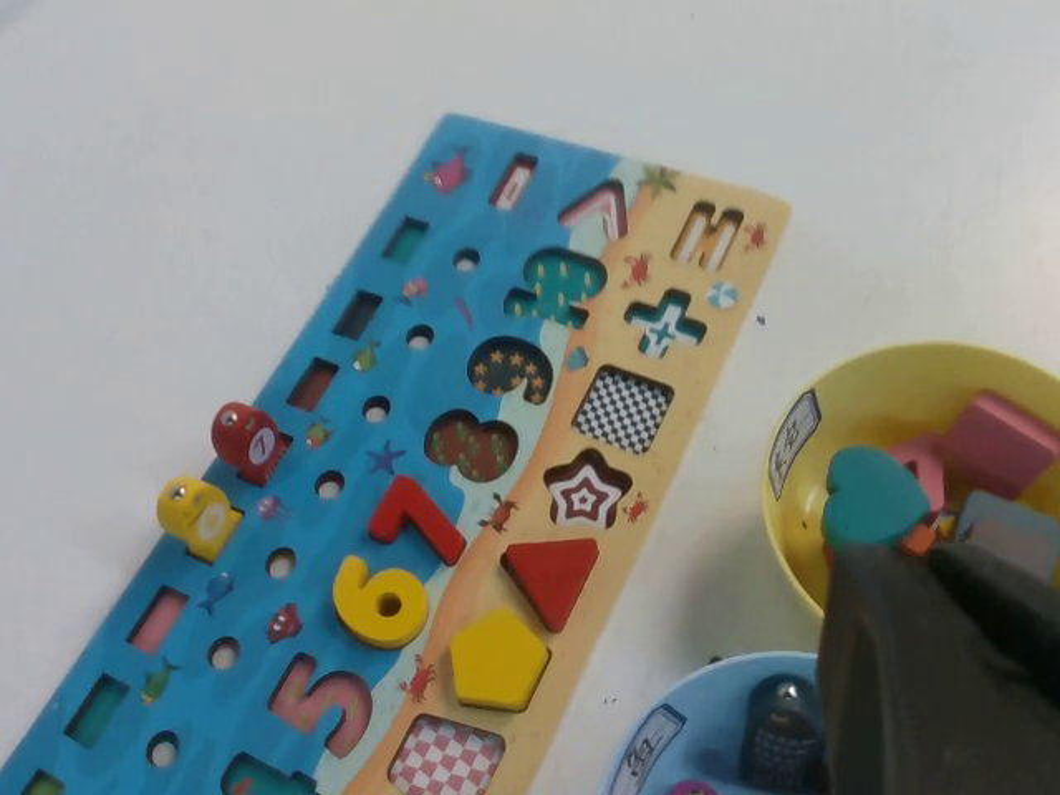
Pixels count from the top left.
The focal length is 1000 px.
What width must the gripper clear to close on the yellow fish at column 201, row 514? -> 2.4 cm
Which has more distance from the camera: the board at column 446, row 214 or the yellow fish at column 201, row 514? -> the board
